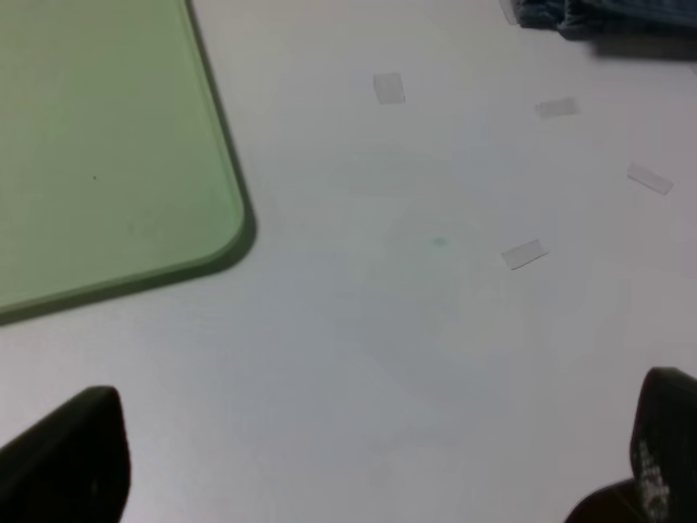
Of the spot at pixel (589, 495) and the spot at pixel (499, 226), the one nearer the lens is the spot at pixel (589, 495).
Along the camera's viewing axis, the spot at pixel (227, 455) is 34.2 centimeters out.
The spot at pixel (423, 341) lies at a distance from the spot at pixel (422, 437) of about 5.5 centimeters.
From the camera's viewpoint, the farther of the spot at pixel (426, 67) and the spot at pixel (423, 341) is the spot at pixel (426, 67).
